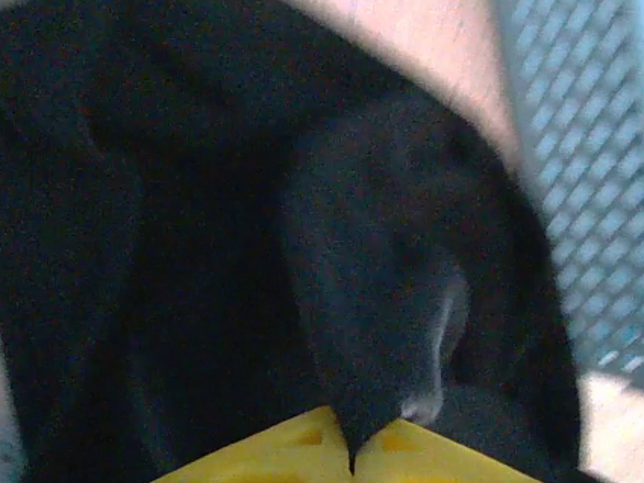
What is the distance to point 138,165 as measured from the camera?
20.6cm

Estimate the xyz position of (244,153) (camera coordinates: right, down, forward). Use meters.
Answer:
(-0.029, -0.034, 0.225)

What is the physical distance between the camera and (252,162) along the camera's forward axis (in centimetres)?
22.7

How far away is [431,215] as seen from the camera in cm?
25.3

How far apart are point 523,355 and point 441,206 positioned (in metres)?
0.092

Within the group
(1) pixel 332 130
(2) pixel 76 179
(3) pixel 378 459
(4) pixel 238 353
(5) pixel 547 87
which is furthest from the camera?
(5) pixel 547 87

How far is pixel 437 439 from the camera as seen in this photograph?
0.079 metres

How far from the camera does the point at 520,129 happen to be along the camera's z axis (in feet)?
1.071

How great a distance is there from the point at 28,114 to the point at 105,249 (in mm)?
48

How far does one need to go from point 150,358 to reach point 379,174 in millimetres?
111

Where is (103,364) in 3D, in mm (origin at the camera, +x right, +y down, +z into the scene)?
(-70, 40, 193)

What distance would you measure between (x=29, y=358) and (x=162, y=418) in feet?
0.151

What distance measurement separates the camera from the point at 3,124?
7.25 inches

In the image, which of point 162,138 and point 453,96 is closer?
point 162,138

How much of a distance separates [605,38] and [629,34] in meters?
0.012

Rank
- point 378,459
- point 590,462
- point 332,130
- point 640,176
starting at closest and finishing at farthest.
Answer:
point 378,459, point 332,130, point 640,176, point 590,462

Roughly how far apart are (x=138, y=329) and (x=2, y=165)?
67 millimetres

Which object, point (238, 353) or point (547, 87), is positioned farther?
point (547, 87)

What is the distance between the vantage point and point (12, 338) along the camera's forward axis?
188 millimetres

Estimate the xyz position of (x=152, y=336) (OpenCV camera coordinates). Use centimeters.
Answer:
(-5.8, 3.2, 20.3)

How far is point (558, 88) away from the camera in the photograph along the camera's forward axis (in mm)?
299

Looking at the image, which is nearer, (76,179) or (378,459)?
(378,459)

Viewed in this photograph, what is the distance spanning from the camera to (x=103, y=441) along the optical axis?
19.2 centimetres
